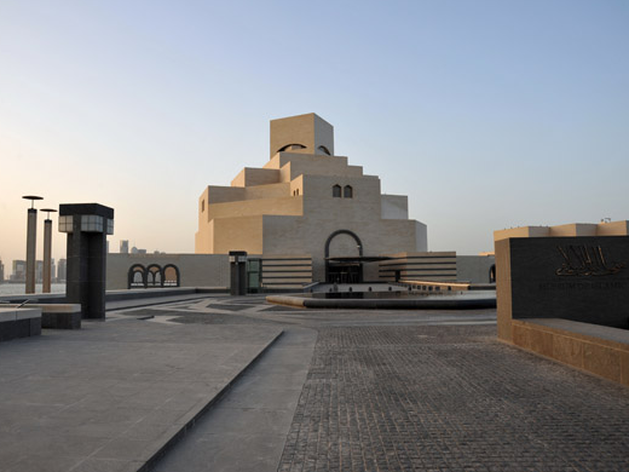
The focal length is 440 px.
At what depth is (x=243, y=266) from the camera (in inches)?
1363

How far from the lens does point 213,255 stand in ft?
168

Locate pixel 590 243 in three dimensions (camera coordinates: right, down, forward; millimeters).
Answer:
(6904, 198, 11261)

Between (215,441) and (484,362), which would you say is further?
(484,362)

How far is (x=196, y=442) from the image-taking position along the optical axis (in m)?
4.51

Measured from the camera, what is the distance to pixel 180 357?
8238 mm

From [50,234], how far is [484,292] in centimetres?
2989

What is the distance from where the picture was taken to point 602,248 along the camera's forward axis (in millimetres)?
11233

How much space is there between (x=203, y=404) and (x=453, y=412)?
3076 millimetres

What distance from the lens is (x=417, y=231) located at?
6239cm

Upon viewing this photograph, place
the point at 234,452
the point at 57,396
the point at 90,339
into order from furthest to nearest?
1. the point at 90,339
2. the point at 57,396
3. the point at 234,452

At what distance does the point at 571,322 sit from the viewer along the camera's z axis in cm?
989

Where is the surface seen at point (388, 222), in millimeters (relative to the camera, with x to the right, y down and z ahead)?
(10084, -1892, 60178)

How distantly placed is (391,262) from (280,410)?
52.6 metres

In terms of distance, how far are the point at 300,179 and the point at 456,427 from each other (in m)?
54.1

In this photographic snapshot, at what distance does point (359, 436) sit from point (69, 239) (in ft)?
46.9

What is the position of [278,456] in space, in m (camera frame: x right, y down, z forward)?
(-0.34, 2.12, 4.17)

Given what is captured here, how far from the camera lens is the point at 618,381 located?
7050 mm

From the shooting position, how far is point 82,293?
50.4ft

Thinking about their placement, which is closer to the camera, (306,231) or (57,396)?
(57,396)

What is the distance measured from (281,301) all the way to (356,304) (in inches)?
198

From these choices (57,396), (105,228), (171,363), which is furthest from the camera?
(105,228)
